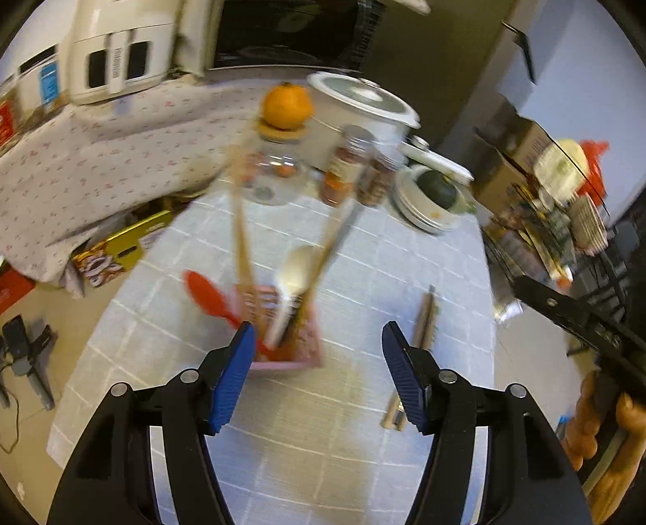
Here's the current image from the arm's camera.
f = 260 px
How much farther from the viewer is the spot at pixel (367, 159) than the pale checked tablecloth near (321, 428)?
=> 15.1 cm
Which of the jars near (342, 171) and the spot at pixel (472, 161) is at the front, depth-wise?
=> the jars near (342, 171)
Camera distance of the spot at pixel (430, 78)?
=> 59.0 cm
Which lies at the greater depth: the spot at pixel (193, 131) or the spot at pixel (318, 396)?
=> the spot at pixel (193, 131)
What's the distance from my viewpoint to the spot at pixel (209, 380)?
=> 7.3 cm
